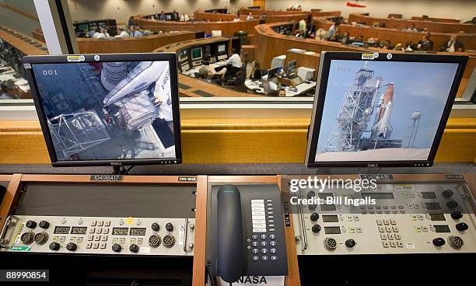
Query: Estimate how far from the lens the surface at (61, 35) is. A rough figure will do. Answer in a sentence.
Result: Its depth is about 46 inches.
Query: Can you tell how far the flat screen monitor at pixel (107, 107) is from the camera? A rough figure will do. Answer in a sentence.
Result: It's about 36 inches away.
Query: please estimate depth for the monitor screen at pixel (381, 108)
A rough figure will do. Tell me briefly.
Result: 36 inches from the camera.
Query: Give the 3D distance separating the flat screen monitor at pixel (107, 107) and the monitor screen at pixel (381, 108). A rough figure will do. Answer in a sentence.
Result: The distance is about 30 inches.
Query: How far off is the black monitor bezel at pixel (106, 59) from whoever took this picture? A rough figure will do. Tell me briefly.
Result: Roughly 34 inches from the viewpoint.
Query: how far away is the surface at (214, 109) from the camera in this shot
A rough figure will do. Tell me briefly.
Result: Somewhere near 48 inches.
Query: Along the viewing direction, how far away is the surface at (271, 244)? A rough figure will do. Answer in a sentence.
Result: Its depth is about 33 inches.
